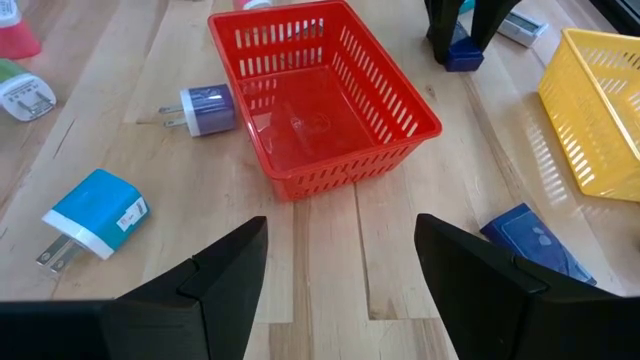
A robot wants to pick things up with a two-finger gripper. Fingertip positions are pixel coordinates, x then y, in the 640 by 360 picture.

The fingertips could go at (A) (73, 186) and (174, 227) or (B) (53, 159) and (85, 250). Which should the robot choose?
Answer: A

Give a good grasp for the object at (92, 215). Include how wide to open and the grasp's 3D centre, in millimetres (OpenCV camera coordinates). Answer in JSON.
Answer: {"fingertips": [[67, 261], [151, 189]], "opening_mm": 59, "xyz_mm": [-125, 28, 196]}

